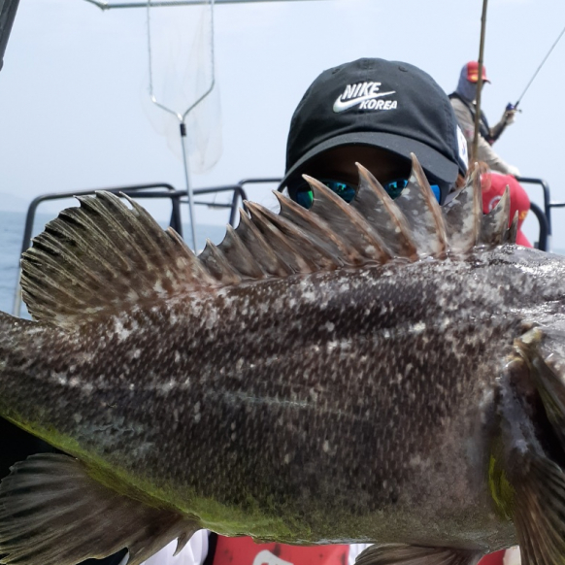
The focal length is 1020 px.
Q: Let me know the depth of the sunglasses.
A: Around 1062 mm.
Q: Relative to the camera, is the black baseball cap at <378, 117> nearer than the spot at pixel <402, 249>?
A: Nope.
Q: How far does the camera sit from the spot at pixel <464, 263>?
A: Around 697 mm.
